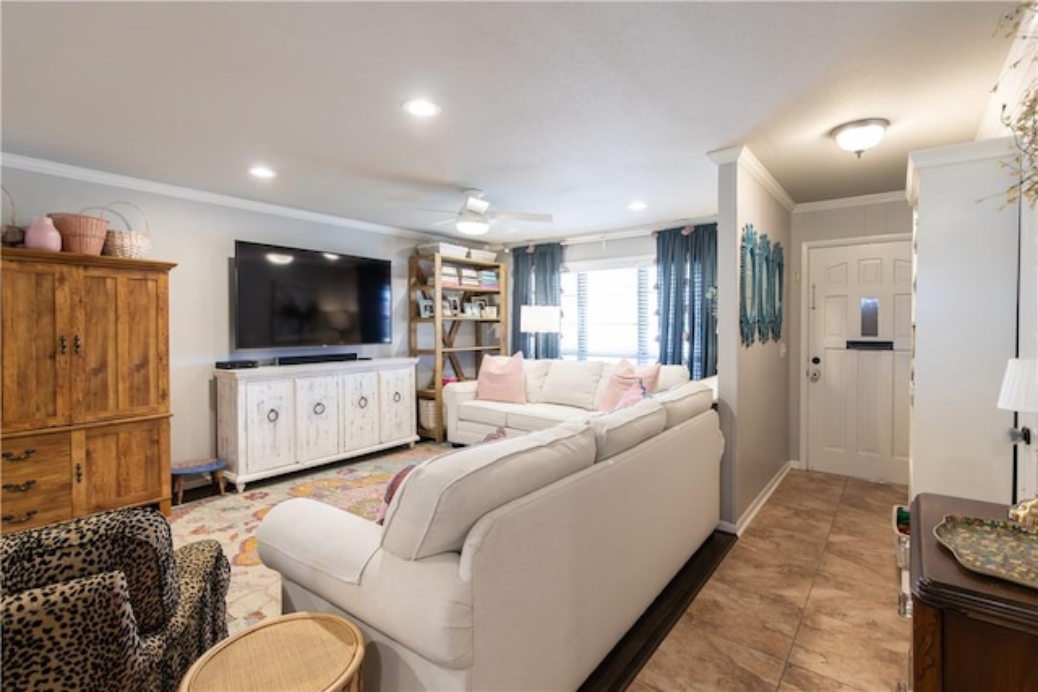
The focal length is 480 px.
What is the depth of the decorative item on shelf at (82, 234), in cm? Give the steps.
Endpoints: (48, 214), (109, 223)
Actual span ≈ 38.5 cm
Apparent span = √((109 − 48)² + (223 − 214)²) = 62 px
Distance = focal length × actual span / apparent span = 480 × 38.5 / 62 = 298.1 cm
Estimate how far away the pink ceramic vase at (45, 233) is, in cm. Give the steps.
Endpoints: (24, 238), (61, 238)
Actual span ≈ 22.2 cm
Apparent span = 61 − 24 = 37 px
Distance = focal length × actual span / apparent span = 480 × 22.2 / 37 = 288.0 cm
